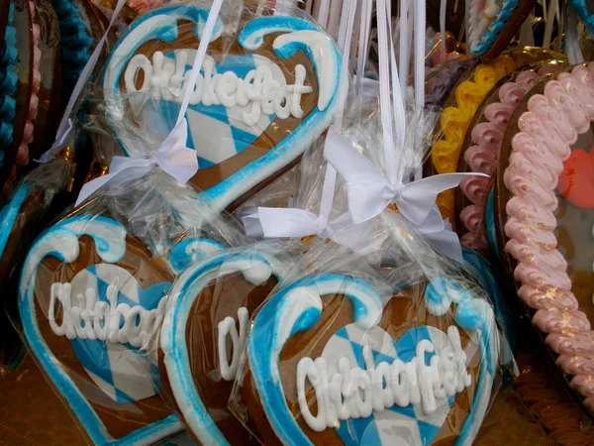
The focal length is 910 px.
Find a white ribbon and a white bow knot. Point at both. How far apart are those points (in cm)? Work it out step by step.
White ribbon: pixel (381, 189), depth ≈ 47.2 cm
White bow knot: pixel (142, 167), depth ≈ 50.3 cm
Gap in the image plane ≈ 13.0 cm
Depth gap = 50.3 − 47.2 = 3.1 cm
Distance = √(gap in the image plane² + depth gap²) = √(13.0² + 3.1²) = 13.4 cm
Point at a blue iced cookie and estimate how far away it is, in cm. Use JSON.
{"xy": [228, 95], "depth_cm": 51.3}
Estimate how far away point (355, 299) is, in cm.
44.7
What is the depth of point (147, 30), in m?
0.530
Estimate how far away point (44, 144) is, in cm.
54.5
